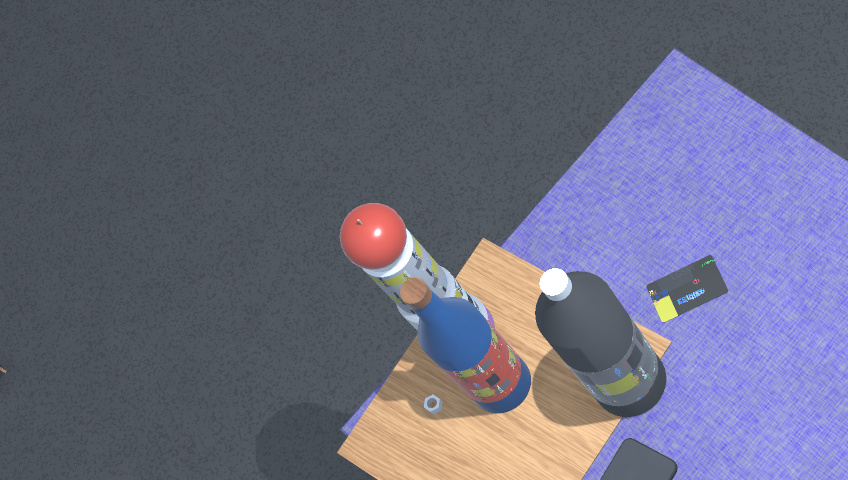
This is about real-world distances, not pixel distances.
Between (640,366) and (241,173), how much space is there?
140.6 cm

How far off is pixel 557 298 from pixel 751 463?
347mm

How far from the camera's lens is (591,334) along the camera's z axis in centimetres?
196.4

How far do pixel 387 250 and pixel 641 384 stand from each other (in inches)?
13.29

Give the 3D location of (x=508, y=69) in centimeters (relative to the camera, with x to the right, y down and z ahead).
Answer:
(14.6, -29.4, 323.3)

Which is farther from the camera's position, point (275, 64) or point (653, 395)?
point (275, 64)

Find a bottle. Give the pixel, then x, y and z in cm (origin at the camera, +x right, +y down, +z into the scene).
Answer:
(468,348), at (4.9, 12.0, 206.6)

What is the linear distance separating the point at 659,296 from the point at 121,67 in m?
1.615

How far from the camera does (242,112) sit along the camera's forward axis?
339.5 cm

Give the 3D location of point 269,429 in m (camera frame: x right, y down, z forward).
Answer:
(-0.257, 0.315, 3.115)

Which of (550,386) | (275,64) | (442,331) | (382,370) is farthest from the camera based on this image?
(275,64)

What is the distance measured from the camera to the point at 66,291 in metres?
3.373

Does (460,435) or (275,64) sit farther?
(275,64)

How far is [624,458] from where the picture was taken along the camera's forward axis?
2148 millimetres

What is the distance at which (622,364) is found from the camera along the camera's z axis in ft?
6.708

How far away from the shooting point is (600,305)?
6.437 feet

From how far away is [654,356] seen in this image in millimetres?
2131

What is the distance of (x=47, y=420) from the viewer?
327.7cm
